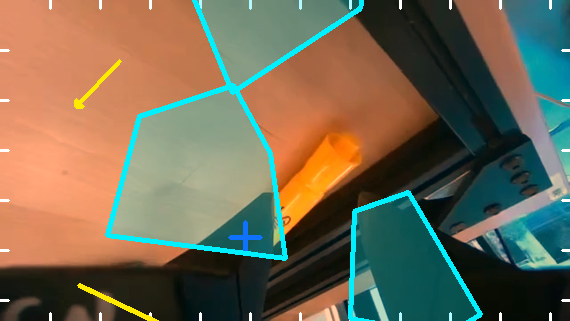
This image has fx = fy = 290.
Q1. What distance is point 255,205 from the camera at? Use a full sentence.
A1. The distance between the lens and point 255,205 is 9.6cm.

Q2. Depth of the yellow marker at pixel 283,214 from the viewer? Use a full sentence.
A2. The distance from the camera to the yellow marker at pixel 283,214 is 13.6cm.

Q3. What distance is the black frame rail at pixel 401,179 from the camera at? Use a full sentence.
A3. The black frame rail at pixel 401,179 sits 13.7cm from the camera.

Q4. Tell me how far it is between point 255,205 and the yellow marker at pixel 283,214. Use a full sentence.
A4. From point 255,205 to the yellow marker at pixel 283,214 it is 4.2cm.

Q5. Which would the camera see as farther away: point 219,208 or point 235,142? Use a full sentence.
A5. Between point 219,208 and point 235,142, the one lying at greater depth is point 219,208.

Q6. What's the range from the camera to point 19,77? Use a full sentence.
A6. The distance between the camera and point 19,77 comes out to 8.0cm.

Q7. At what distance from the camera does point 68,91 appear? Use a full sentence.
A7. The z-distance from the camera to point 68,91 is 8.6cm.

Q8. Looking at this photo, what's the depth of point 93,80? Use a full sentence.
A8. Relative to the camera, point 93,80 sits at a depth of 8.5cm.

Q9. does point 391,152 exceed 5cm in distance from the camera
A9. Yes

